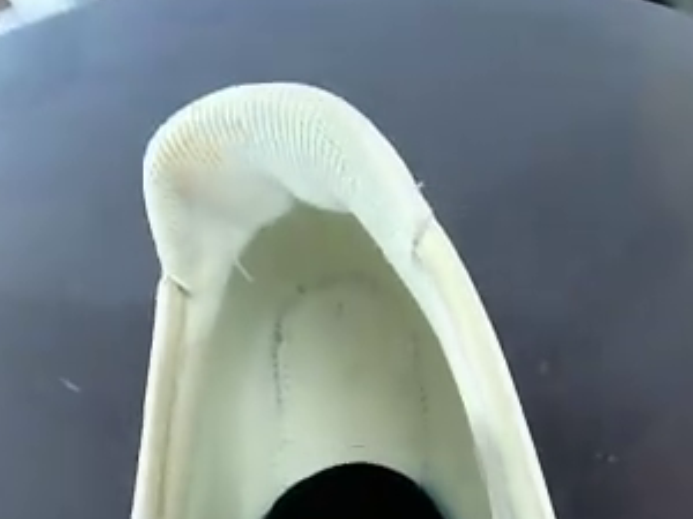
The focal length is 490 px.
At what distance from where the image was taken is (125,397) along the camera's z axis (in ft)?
0.595

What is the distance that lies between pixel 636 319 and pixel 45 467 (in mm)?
258

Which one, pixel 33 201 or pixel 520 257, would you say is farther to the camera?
pixel 33 201

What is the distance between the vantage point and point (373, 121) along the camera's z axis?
0.786ft

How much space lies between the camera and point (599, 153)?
216 millimetres

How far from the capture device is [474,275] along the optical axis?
19.0 centimetres

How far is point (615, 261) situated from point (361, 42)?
0.615 feet

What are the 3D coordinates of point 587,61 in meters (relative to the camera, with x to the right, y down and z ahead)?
(0.145, -0.125, 0.253)

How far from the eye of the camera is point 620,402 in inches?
6.20

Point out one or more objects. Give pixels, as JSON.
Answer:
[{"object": "shoe", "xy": [310, 360]}]

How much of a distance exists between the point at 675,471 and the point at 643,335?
0.181 feet

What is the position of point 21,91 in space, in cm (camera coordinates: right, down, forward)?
(-26.2, -15.5, 32.7)

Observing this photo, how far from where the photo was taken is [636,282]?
18.1 cm

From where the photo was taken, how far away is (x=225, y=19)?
1.029 ft

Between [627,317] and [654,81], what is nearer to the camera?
[627,317]

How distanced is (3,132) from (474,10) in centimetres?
34.7

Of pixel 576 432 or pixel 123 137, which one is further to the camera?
pixel 123 137

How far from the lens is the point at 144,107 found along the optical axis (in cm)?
27.5
